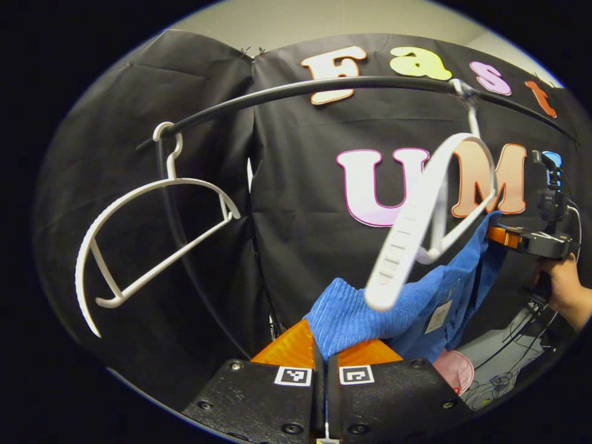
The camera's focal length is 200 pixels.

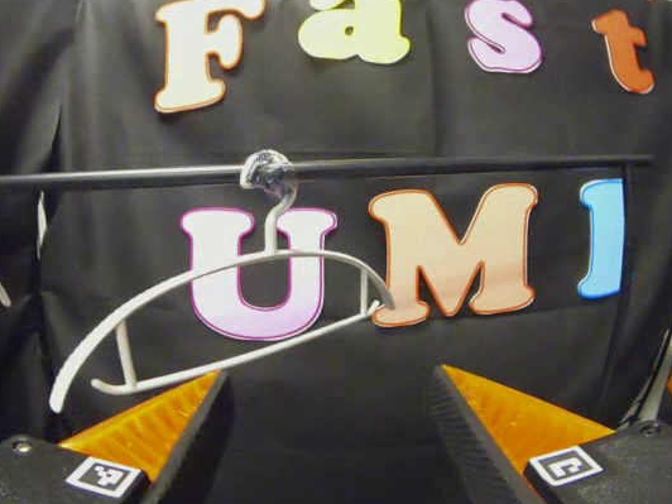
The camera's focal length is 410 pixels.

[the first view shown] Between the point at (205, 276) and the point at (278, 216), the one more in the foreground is the point at (205, 276).
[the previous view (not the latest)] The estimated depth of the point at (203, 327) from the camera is 524 mm.
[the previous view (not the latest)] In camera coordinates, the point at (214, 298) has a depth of 615 mm.
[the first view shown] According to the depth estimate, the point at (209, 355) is 517 mm from the camera.
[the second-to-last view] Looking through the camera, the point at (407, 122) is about 506 mm away.
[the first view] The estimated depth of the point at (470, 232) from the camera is 467 mm.
